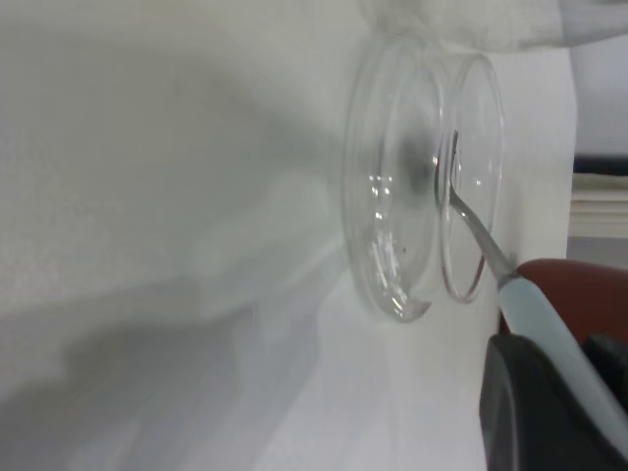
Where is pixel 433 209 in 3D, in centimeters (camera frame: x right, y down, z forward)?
(4.3, -1.3, 23.2)

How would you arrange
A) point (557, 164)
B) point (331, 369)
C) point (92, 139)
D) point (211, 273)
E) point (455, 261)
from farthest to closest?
point (557, 164) > point (455, 261) > point (331, 369) > point (211, 273) > point (92, 139)

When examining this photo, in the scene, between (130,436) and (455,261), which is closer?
(130,436)

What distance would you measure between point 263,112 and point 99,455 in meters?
0.071

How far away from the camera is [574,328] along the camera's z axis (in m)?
0.356

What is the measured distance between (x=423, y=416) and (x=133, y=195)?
7.47 inches

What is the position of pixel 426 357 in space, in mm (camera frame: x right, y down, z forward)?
(43, 47, 246)

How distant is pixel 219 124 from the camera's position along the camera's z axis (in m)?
0.112

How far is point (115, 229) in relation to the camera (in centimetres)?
9.2

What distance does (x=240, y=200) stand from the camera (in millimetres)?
120

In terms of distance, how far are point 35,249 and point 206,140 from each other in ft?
0.128

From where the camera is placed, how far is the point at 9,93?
0.244 feet

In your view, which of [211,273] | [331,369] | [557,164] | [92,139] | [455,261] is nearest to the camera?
[92,139]

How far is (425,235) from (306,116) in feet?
0.328

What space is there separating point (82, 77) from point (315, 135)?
0.068 meters

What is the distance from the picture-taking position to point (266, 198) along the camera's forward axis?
12.8cm

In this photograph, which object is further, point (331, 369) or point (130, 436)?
point (331, 369)

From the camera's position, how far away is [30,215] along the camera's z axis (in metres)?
0.079

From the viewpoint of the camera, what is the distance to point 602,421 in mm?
91

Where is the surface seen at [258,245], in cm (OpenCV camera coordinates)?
(-1.3, 0.1, 12.7)

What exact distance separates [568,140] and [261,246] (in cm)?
74.6

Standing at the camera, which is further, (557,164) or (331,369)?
(557,164)

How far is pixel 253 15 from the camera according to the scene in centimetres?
11.9
